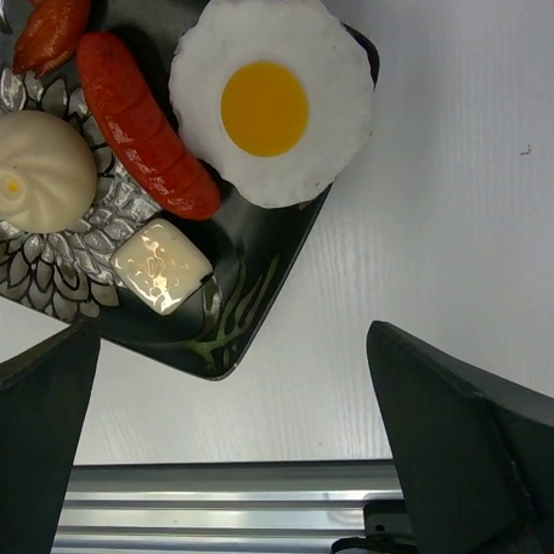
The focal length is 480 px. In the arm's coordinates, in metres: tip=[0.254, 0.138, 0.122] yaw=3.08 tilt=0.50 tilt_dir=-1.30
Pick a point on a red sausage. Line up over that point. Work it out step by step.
Red sausage: at (141, 137)
Going straight down, the gripper lands at: (266, 237)
Error right in the image: about -0.053 m
Error up in the image: about 0.049 m
Image right, in the arm's axes = (cos(yaw), sin(yaw)) = (cos(3.08), sin(3.08)) = (-0.998, 0.062)
Image up, in the arm's axes = (-sin(yaw), cos(yaw)) = (-0.062, -0.998)
Move = error right * image right + error up * image up = -0.053 * (-0.998, 0.062) + 0.049 * (-0.062, -0.998) = (0.050, -0.052) m
Target = tip + move = (0.254, 0.138) + (0.050, -0.052) = (0.304, 0.086) m
Distance to move = sqrt(0.050^2 + (-0.052)^2) = 0.072 m
Lined up before the move (within 0.02 m)? 0.072 >= 0.02, so no
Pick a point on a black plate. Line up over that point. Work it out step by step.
Black plate: at (55, 275)
Going straight down, the gripper lands at: (266, 237)
Error right in the image: about -0.120 m
Error up in the image: about -0.030 m
Image right, in the arm's axes = (cos(yaw), sin(yaw)) = (cos(3.08), sin(3.08)) = (-0.998, 0.062)
Image up, in the arm's axes = (-sin(yaw), cos(yaw)) = (-0.062, -0.998)
Move = error right * image right + error up * image up = -0.120 * (-0.998, 0.062) + (-0.030) * (-0.062, -0.998) = (0.122, 0.022) m
Target = tip + move = (0.254, 0.138) + (0.122, 0.022) = (0.376, 0.160) m
Distance to move = sqrt(0.122^2 + 0.022^2) = 0.124 m
Lined up before the move (within 0.02 m)? 0.124 >= 0.02, so no
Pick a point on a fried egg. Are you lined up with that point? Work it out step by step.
Fried egg: at (271, 83)
Going straight down, the gripper lands at: (266, 237)
Error right in the image: about 0.003 m
Error up in the image: about 0.071 m
Image right, in the arm's axes = (cos(yaw), sin(yaw)) = (cos(3.08), sin(3.08)) = (-0.998, 0.062)
Image up, in the arm's axes = (-sin(yaw), cos(yaw)) = (-0.062, -0.998)
Move = error right * image right + error up * image up = 0.003 * (-0.998, 0.062) + 0.071 * (-0.062, -0.998) = (-0.007, -0.071) m
Target = tip + move = (0.254, 0.138) + (-0.007, -0.071) = (0.247, 0.067) m
Distance to move = sqrt((-0.007)^2 + (-0.071)^2) = 0.071 m
Lined up (within 0.02 m)? 0.071 >= 0.02, so no
